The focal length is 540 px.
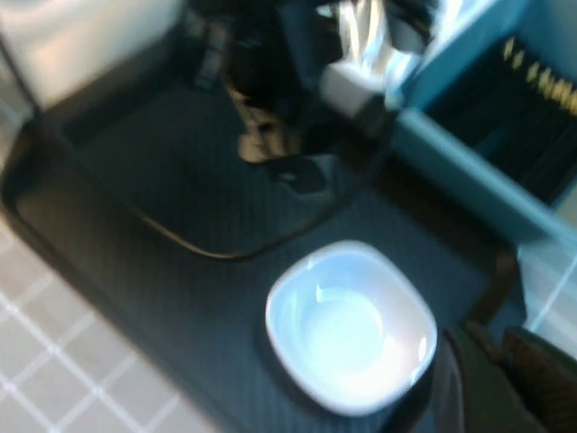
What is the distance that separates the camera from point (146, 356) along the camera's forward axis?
0.42 metres

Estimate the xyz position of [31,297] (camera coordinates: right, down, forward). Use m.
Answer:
(-0.201, 0.064, 0.427)

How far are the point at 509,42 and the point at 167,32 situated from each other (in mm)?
387

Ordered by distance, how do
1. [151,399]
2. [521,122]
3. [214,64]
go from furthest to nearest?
[521,122]
[151,399]
[214,64]

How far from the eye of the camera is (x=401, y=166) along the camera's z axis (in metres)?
0.54

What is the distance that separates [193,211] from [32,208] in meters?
0.13

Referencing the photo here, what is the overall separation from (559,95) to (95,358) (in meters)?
0.55

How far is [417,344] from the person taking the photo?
440 mm

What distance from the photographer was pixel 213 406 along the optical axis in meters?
0.41

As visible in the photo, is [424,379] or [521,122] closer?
[424,379]

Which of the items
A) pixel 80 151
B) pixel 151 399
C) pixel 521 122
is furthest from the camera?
pixel 521 122

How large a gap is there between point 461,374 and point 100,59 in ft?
1.53

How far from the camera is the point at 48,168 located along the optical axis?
18.69 inches

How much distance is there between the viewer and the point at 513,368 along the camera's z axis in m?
0.09

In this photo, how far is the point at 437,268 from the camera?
0.50 meters

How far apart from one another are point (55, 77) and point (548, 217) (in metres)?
0.42

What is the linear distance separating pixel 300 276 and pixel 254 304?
0.05m

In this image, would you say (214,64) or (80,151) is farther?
(80,151)

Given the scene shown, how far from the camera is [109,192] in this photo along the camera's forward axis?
1.565 ft

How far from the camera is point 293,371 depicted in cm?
40.8

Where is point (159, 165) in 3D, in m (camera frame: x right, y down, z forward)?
(-0.117, -0.047, 0.497)

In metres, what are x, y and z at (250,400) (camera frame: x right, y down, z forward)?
(-0.029, 0.141, 0.418)
